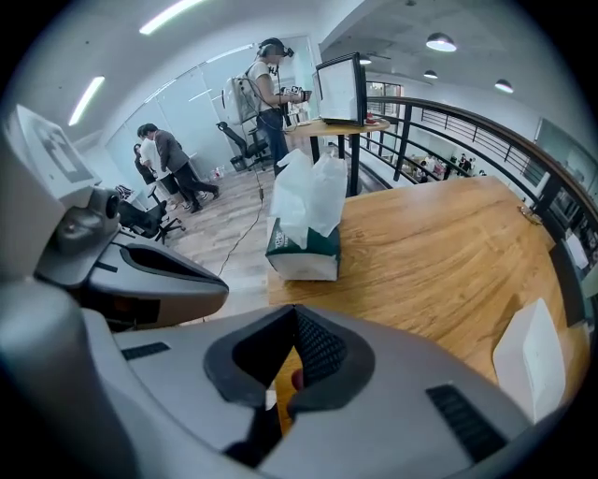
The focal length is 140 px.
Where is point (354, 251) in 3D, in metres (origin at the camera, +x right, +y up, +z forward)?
(0.093, -0.025, 0.223)

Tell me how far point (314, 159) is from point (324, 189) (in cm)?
138.6

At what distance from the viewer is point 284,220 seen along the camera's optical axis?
13.7cm

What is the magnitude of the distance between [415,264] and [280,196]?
0.223m

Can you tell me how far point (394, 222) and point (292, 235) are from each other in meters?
0.220

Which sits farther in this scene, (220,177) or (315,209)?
(220,177)

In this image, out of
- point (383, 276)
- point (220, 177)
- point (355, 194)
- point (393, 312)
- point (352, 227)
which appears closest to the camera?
point (393, 312)

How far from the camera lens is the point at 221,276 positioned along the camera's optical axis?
3.783 feet

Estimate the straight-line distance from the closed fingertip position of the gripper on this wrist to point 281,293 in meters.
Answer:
0.105

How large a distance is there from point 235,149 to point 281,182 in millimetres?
3135

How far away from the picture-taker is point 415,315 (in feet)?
0.460

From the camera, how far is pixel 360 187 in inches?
60.66

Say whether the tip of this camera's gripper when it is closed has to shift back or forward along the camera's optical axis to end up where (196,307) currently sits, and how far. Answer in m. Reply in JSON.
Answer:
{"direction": "back", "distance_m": 0.025}

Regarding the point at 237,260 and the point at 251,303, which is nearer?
the point at 251,303

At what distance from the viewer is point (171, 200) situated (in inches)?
94.34

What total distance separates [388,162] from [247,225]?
1.878m

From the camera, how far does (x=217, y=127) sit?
210.6 centimetres

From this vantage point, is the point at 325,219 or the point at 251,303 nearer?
the point at 325,219

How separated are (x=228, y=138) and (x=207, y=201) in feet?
4.405

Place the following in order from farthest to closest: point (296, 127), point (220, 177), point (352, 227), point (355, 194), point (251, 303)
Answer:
point (220, 177)
point (355, 194)
point (296, 127)
point (251, 303)
point (352, 227)

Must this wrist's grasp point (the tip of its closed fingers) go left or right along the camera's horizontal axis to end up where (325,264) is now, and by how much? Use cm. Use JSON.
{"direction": "right", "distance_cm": 3.9}

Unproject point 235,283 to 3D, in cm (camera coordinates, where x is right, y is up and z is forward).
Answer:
(-51.2, -39.4, 107.6)

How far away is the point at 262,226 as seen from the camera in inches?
57.20

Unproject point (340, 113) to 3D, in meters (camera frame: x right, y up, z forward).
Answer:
(0.280, 0.808, 0.738)

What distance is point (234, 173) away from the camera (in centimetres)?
268.5

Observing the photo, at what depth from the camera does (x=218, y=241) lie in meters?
1.454

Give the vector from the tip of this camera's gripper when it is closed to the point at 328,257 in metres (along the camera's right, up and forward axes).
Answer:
(0.040, 0.030, 0.042)
